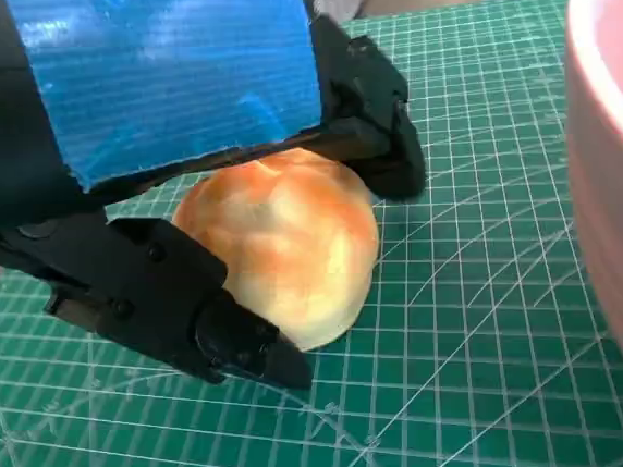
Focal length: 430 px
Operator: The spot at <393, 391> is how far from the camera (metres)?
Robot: approx. 0.130 m
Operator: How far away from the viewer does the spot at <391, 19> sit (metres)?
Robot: approx. 0.287 m
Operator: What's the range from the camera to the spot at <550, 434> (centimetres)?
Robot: approx. 11.4 cm
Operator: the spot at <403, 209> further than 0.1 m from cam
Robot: yep
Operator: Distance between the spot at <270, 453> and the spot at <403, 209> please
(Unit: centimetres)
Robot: approx. 10.4 cm
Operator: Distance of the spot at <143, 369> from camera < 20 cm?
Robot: yep
